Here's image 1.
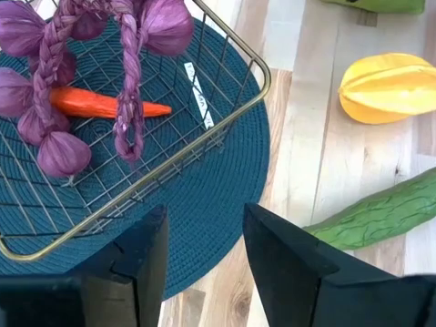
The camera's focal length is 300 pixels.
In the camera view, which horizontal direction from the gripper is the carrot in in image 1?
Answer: Left
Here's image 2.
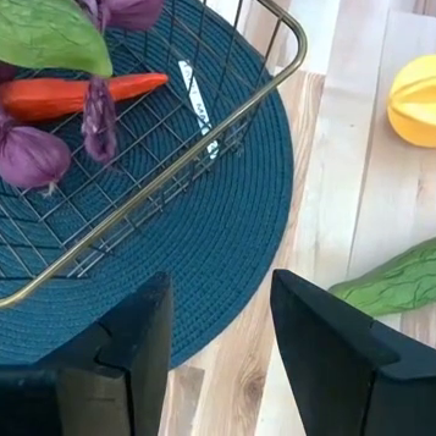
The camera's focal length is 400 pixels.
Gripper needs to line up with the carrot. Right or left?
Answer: Left
